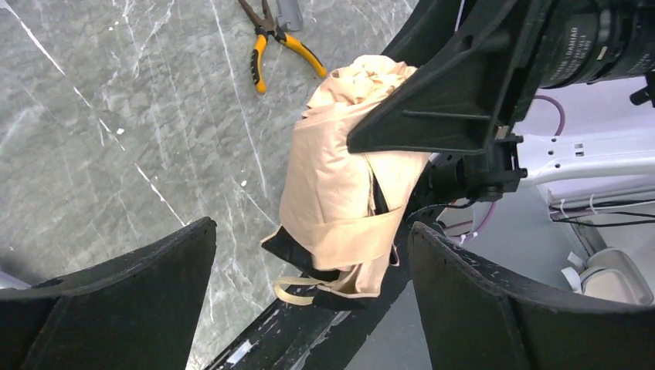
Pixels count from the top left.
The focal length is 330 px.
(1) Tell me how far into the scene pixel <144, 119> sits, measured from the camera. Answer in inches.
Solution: It's about 14.5 in away.
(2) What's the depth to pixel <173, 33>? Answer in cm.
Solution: Roughly 40.5 cm.
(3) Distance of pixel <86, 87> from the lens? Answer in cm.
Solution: 34.7 cm.
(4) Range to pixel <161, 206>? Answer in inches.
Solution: Somewhere near 14.1 in.
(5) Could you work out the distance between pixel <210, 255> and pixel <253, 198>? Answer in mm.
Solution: Roughly 273 mm in a straight line.
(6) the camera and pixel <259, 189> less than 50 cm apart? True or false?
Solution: true
